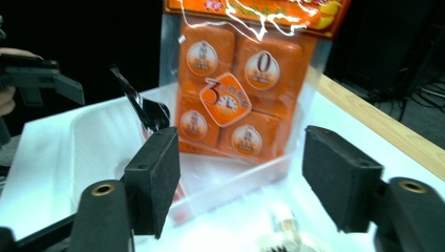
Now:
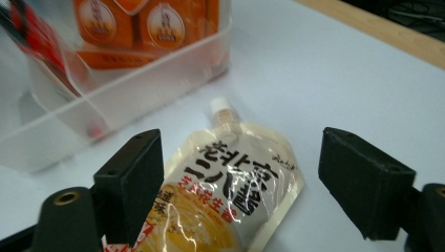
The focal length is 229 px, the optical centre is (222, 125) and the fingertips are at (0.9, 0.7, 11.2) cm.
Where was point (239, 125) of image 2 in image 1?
[299, 234]
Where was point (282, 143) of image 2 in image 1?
out of view
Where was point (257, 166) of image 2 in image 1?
out of view
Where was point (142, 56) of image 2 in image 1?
[219, 152]
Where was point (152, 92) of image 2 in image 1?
[229, 191]
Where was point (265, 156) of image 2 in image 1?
out of view
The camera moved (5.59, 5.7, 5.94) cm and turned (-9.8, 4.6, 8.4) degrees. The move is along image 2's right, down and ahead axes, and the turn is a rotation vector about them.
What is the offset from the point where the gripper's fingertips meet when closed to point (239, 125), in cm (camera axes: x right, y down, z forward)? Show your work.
Same point in image 1: (299, 234)
Lens distortion: small
With the camera's turn undone = (299, 234) rotated by (9.8, -4.6, -8.4) degrees = (286, 177)
Disparity in y = 177 − 125 = 52 px
Pixels from centre = 177 − 125 = 52 px
Depth = (focal length × move down − pixels from centre × move ahead) ÷ disparity = (229 × 5.7 − 52 × 5.94) ÷ 52 = (1305.3 − 308.88) ÷ 52 = 996.42 ÷ 52 = 19.2 cm
Right of the camera = (x − centre x) × depth ÷ focal length = (239 − 222) × 19.2 ÷ 229 = 1.4 cm
Down from the camera = (y − centre y) × depth ÷ focal length = (125 − 125) × 19.2 ÷ 229 = 0.0 cm
Offset = (right, down, depth) − fingertips = (1.4, 0.0, 19.2) − (0.9, 0.7, 11.2) = (0.5, -0.7, 8.0) cm
Between the fingers? no
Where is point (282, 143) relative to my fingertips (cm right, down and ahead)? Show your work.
Same point in image 1: out of view, so can't triangulate
Depth ≈ 17.3 cm
Right of the camera = (x − centre x) × depth ÷ focal length = (282 − 222) × 17.3 ÷ 229 = 4.5 cm
Down from the camera = (y − centre y) × depth ÷ focal length = (143 − 125) × 17.3 ÷ 229 = 1.4 cm
Offset = (right, down, depth) − fingertips = (4.5, 1.4, 17.3) − (0.9, 0.7, 11.2) = (3.6, 0.7, 6.1) cm
Between the fingers? no
